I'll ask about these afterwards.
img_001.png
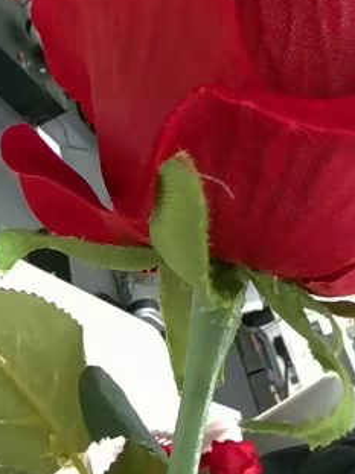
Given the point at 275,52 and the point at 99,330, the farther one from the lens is the point at 99,330.
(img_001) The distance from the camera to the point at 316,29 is 7.6 cm.
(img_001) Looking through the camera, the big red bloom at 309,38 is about 7.6 cm away.
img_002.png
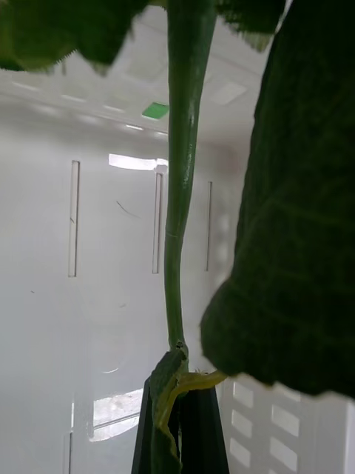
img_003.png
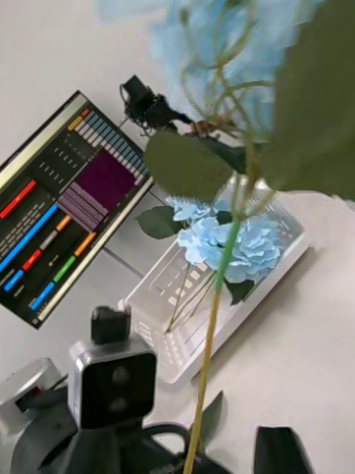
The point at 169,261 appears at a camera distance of 83.5 cm.
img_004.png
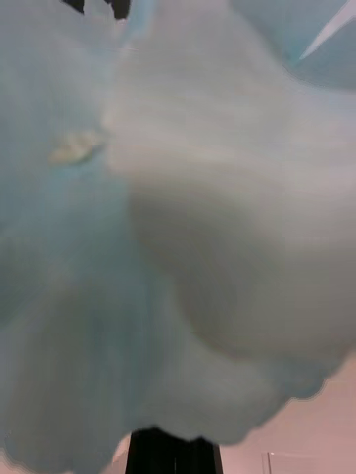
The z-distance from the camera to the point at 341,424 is 19.0 cm.
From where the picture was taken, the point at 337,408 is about 19.2 cm away.
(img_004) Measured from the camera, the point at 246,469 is 19.9 cm away.
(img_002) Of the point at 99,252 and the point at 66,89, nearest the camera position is the point at 66,89.
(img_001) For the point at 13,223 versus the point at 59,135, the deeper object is the point at 59,135.
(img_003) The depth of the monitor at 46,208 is 193.6 cm.
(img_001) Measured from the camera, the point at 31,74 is 267.3 cm away.
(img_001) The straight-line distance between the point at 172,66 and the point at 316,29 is 2.0 cm.
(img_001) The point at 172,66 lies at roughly 8.2 cm from the camera.
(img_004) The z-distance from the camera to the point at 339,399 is 19.3 cm.
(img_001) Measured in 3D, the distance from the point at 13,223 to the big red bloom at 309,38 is 239.0 cm.
